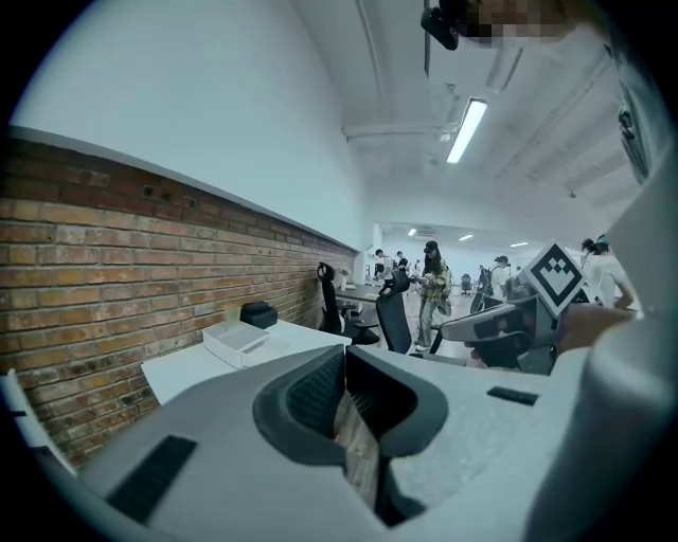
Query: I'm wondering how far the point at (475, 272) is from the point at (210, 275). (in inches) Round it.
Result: Looks like 232 inches.
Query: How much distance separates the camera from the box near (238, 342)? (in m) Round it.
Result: Depth: 0.53 metres.
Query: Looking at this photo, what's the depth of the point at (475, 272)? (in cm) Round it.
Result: About 411 centimetres.
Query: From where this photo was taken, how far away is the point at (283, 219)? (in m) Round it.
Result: The depth is 0.99 metres.
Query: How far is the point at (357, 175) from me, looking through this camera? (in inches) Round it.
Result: Looks like 94 inches.
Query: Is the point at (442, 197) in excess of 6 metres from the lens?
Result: no
